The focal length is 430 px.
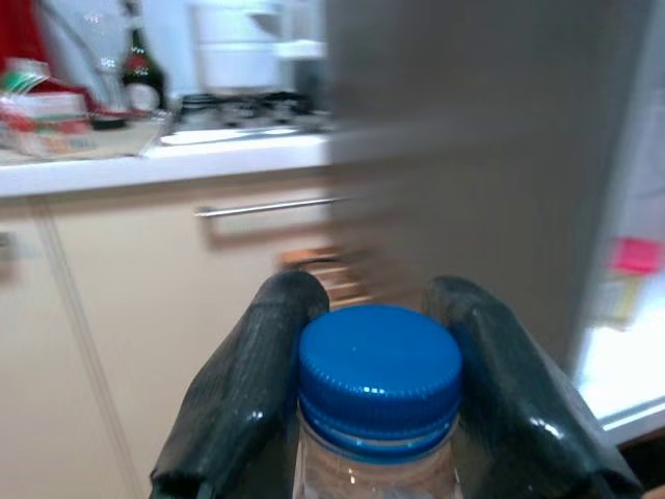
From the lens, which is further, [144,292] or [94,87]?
[94,87]

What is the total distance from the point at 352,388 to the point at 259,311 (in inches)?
0.89

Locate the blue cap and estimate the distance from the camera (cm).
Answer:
[379, 369], 6.6 cm

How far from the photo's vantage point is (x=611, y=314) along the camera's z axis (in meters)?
0.36

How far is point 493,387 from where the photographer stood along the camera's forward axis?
6.2 cm

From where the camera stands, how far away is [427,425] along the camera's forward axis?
0.06 meters

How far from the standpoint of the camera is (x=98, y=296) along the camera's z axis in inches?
22.95

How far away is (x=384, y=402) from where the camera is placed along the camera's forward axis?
0.06 meters

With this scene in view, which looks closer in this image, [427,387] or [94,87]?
[427,387]

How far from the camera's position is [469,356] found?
0.07m

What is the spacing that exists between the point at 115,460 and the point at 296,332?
2.568ft

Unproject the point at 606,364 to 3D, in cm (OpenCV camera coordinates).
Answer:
(21.4, 9.1, 33.0)

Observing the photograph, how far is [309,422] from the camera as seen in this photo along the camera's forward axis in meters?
0.07

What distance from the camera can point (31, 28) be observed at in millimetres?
736

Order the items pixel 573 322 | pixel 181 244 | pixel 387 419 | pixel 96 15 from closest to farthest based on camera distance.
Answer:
pixel 387 419
pixel 573 322
pixel 181 244
pixel 96 15

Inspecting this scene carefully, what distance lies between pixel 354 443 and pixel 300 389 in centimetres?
1.2

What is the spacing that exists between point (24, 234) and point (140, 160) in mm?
177

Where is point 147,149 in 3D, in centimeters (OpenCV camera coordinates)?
(-24.1, -12.7, 53.4)
